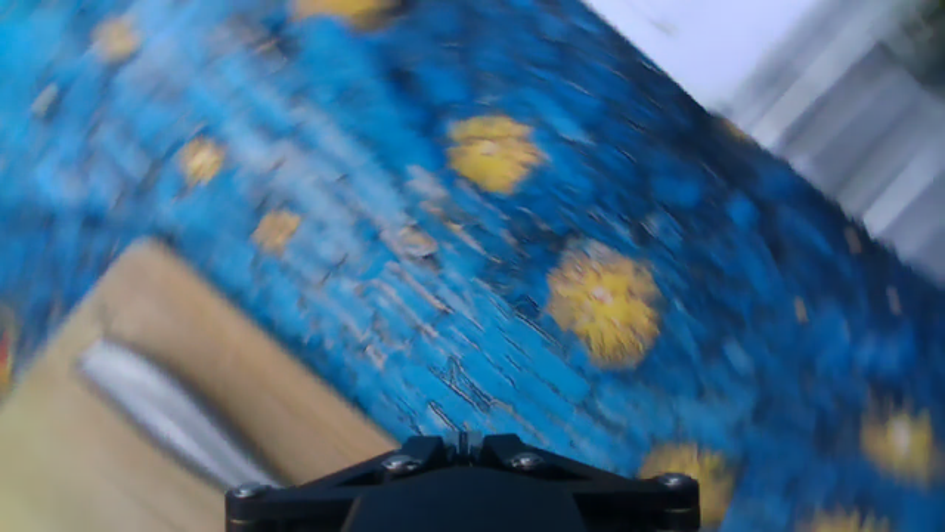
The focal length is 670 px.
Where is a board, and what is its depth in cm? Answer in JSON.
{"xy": [74, 444], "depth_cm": 33.6}
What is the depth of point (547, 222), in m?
0.36
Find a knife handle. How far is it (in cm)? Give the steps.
Pixel: (155, 402)
Edges: (159, 444), (198, 400)
Span in pixels = sqrt((198 - 159)**2 + (444 - 400)**2) = 59 px
True span ~ 2.7 cm
Depth = focal length * true span / span in pixels = 670 * 2.7 / 59 = 30.7 cm
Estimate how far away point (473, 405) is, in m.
0.36
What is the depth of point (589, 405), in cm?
35.7
